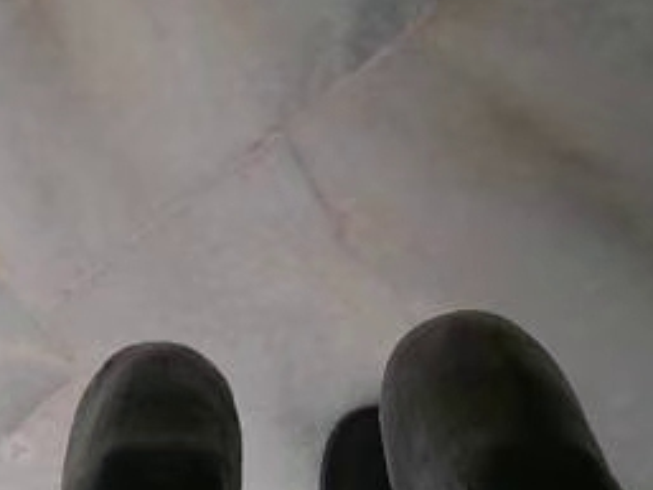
How far is the surface at (67, 11) from me, looking through this camera? Answer in a sentence.
=> The z-distance from the camera to the surface at (67, 11) is 66.5 centimeters.
Which is the more distant of the surface at (102, 415) and the surface at (623, 252)? Answer in a sentence.
=> Between the surface at (102, 415) and the surface at (623, 252), the more distant from the lens is the surface at (623, 252).
From the viewpoint of this shot, is the surface at (26, 323) under 30 centimeters away?
=> No
Give the 3D distance separating the surface at (623, 252) and the surface at (102, 415). Answer in a sentence.
=> The distance from the surface at (623, 252) to the surface at (102, 415) is 60.7 centimeters.
How far away from the viewer does the surface at (550, 316) sit? Answer in a sentence.
=> Along the camera's viewing axis, the surface at (550, 316) is 65.3 centimeters out.
What distance is the surface at (252, 206) from the camera at? Answer in a sentence.
=> Measured from the camera, the surface at (252, 206) is 65.6 centimeters away.
Between the surface at (67, 11) and the surface at (252, 206), what's the distance? Answer in a sentence.
=> The vector from the surface at (67, 11) to the surface at (252, 206) has a length of 17.1 centimeters.
The surface at (440, 120) closer than 200 centimeters to the lens?
=> Yes
